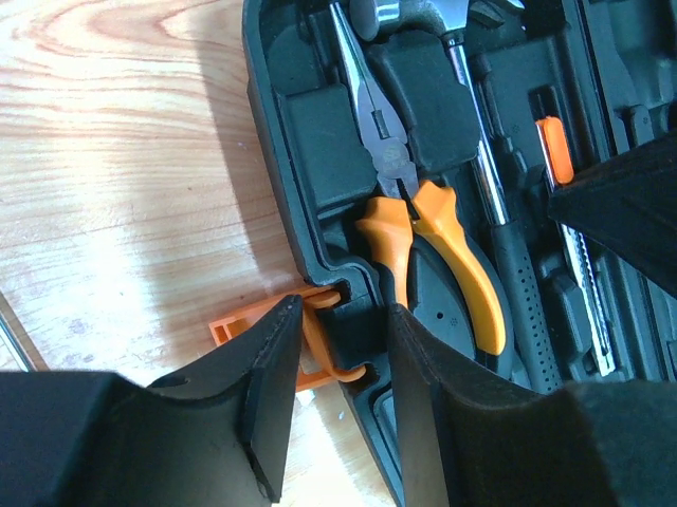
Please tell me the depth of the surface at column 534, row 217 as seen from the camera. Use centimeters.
18.1 centimetres
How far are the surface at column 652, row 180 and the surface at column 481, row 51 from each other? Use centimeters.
8.5 centimetres
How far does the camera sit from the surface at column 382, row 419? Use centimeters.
15.0 centimetres
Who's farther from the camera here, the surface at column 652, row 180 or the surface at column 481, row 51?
the surface at column 481, row 51
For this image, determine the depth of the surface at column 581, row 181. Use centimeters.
16.4 centimetres
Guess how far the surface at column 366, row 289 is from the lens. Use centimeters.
14.5 centimetres
